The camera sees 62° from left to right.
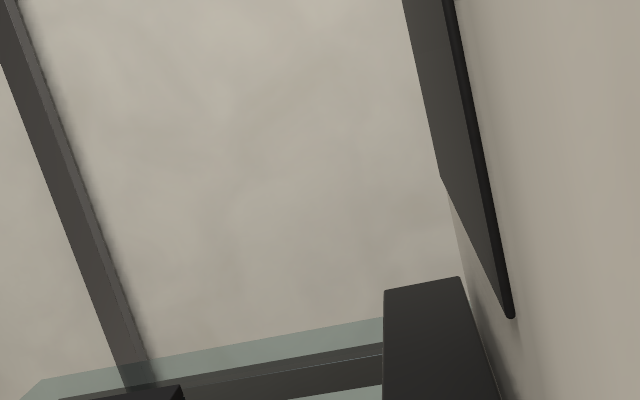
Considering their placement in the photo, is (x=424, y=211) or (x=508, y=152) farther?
(x=424, y=211)

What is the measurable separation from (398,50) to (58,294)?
126.5 centimetres

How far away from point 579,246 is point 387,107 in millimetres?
1320

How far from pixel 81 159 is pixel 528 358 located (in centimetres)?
159.0

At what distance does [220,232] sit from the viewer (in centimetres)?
154.3

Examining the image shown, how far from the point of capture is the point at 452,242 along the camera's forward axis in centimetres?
146.5

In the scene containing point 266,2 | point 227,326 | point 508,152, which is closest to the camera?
point 508,152

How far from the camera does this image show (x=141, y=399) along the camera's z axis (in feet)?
1.804

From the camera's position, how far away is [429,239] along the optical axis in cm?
147.1

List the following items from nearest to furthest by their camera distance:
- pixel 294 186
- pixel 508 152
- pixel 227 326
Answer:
pixel 508 152 → pixel 294 186 → pixel 227 326

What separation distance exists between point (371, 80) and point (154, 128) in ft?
2.031

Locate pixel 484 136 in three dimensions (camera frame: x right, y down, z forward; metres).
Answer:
(0.042, -0.016, 0.135)

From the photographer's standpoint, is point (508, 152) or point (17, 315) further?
point (17, 315)

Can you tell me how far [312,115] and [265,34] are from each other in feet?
0.797

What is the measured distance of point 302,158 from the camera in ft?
4.784

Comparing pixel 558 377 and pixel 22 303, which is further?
pixel 22 303

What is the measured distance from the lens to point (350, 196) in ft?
4.817

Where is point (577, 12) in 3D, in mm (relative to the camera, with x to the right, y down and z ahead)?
(46, -34, 95)

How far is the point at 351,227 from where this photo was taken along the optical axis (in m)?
1.490

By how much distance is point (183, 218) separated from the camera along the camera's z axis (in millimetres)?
1546

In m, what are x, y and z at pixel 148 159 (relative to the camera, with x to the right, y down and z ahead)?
(-0.490, -0.116, 1.514)

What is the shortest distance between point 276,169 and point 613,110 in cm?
139.0

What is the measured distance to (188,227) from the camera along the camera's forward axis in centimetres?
155.1
